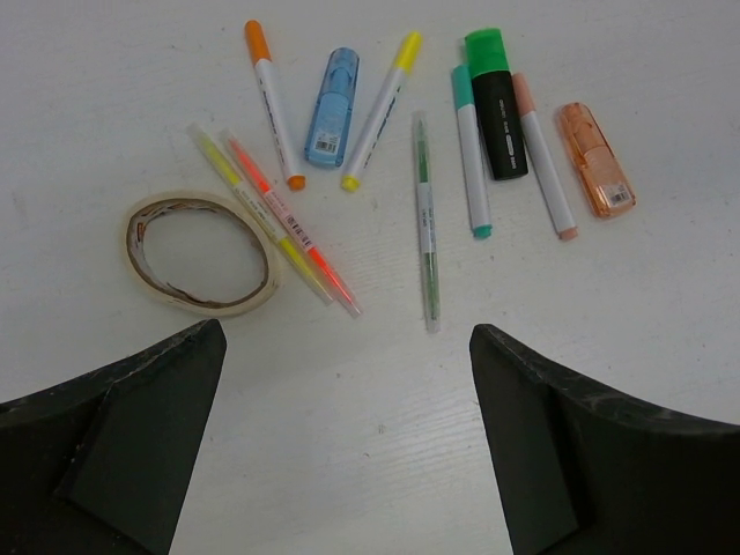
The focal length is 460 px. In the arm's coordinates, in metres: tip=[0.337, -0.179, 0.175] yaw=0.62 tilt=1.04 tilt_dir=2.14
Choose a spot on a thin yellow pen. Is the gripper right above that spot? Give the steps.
Thin yellow pen: pixel (257, 215)
Spot straight below the gripper: (337, 341)
Gap right in the image ≈ -0.054 m
Gap up in the image ≈ 0.083 m
Image right, in the arm's axes = (cos(yaw), sin(yaw)) = (cos(0.62), sin(0.62)) = (0.814, 0.581)
Image up, in the arm's axes = (-sin(yaw), cos(yaw)) = (-0.581, 0.814)
Move = gap right × image right + gap up × image up = -0.054 × (0.814, 0.581) + 0.083 × (-0.581, 0.814) = (-0.092, 0.036) m
Target = tip + move = (0.337, -0.179) + (-0.092, 0.036) = (0.245, -0.143) m
Distance to move = √((-0.092)² + 0.036²) = 0.099 m
Lined up (within 0.02 m)? 0.099 ≥ 0.02, so no
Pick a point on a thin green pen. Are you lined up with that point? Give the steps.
Thin green pen: pixel (427, 221)
Spot straight below the gripper: (337, 341)
Gap right in the image ≈ 0.060 m
Gap up in the image ≈ 0.080 m
Image right, in the arm's axes = (cos(yaw), sin(yaw)) = (cos(0.62), sin(0.62)) = (0.814, 0.581)
Image up, in the arm's axes = (-sin(yaw), cos(yaw)) = (-0.581, 0.814)
Move = gap right × image right + gap up × image up = 0.060 × (0.814, 0.581) + 0.080 × (-0.581, 0.814) = (0.002, 0.100) m
Target = tip + move = (0.337, -0.179) + (0.002, 0.100) = (0.339, -0.079) m
Distance to move = √(0.002² + 0.100²) = 0.100 m
Lined up (within 0.02 m)? 0.100 ≥ 0.02, so no
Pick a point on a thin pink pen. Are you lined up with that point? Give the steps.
Thin pink pen: pixel (295, 229)
Spot straight below the gripper: (337, 341)
Gap right in the image ≈ -0.029 m
Gap up in the image ≈ 0.073 m
Image right, in the arm's axes = (cos(yaw), sin(yaw)) = (cos(0.62), sin(0.62)) = (0.814, 0.581)
Image up, in the arm's axes = (-sin(yaw), cos(yaw)) = (-0.581, 0.814)
Move = gap right × image right + gap up × image up = -0.029 × (0.814, 0.581) + 0.073 × (-0.581, 0.814) = (-0.066, 0.043) m
Target = tip + move = (0.337, -0.179) + (-0.066, 0.043) = (0.271, -0.136) m
Distance to move = √((-0.066)² + 0.043²) = 0.079 m
Lined up (within 0.02 m)? 0.079 ≥ 0.02, so no
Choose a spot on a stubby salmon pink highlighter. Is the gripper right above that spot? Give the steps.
Stubby salmon pink highlighter: pixel (596, 160)
Spot straight below the gripper: (337, 341)
Gap right in the image ≈ 0.178 m
Gap up in the image ≈ 0.124 m
Image right, in the arm's axes = (cos(yaw), sin(yaw)) = (cos(0.62), sin(0.62)) = (0.814, 0.581)
Image up, in the arm's axes = (-sin(yaw), cos(yaw)) = (-0.581, 0.814)
Move = gap right × image right + gap up × image up = 0.178 × (0.814, 0.581) + 0.124 × (-0.581, 0.814) = (0.073, 0.204) m
Target = tip + move = (0.337, -0.179) + (0.073, 0.204) = (0.410, 0.025) m
Distance to move = √(0.073² + 0.204²) = 0.217 m
Lined up (within 0.02 m)? 0.217 ≥ 0.02, so no
